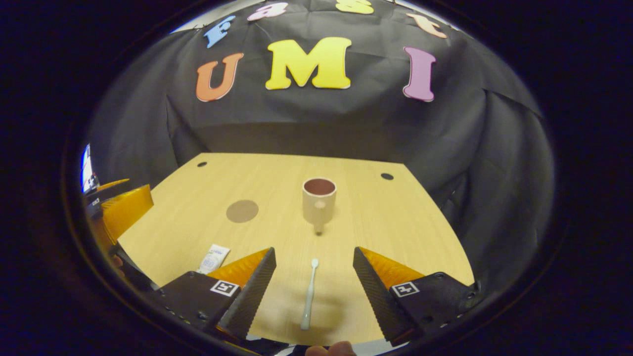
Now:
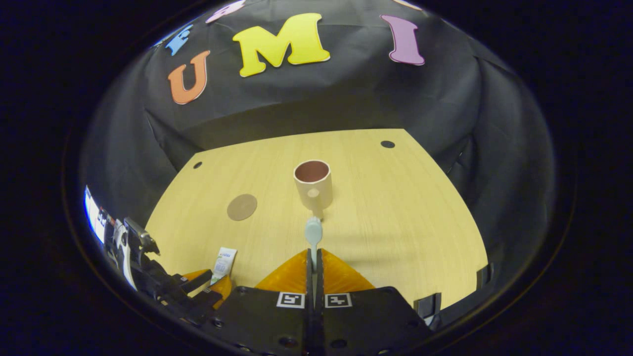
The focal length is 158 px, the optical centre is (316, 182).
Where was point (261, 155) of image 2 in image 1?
[268, 167]
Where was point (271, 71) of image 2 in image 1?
[295, 89]
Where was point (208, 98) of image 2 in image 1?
[229, 101]
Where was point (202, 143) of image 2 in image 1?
[210, 145]
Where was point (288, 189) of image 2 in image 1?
[290, 202]
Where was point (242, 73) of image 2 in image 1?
[267, 85]
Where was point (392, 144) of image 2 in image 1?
[391, 177]
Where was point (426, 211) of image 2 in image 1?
[417, 236]
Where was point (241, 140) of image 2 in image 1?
[249, 150]
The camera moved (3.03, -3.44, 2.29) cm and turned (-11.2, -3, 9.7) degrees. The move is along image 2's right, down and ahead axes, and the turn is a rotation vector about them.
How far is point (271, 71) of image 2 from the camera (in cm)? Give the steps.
In image 1: (295, 89)
Lens distortion: too large to triangulate
Estimated depth ≈ 44.0 cm
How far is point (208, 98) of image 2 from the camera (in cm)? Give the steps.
In image 1: (229, 101)
Lens distortion: too large to triangulate
Estimated depth ≈ 48.0 cm
